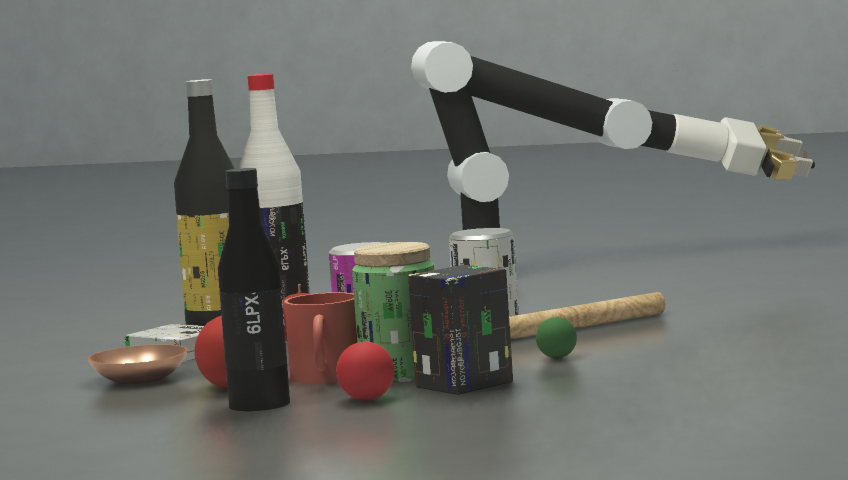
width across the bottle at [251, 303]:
0.06 meters
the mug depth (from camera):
2.10 meters
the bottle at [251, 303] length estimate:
0.23 meters
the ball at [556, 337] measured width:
0.04 meters
